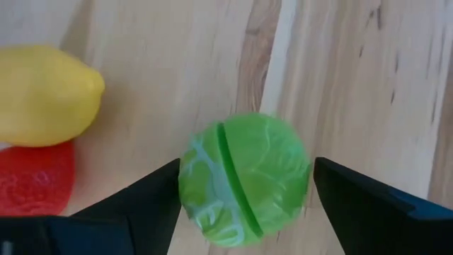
Cropping in from just one edge, from which edge, bottom or top, would the lemon survive longer than the green round produce?
Bottom
Taking x to grow rightward, would the offset dx = x_object - x_centre for the lemon be negative or positive?
Negative
Suppose the lemon was accidentally set down in the green round produce's spot. To return it, should it go right or left in this view?
Left
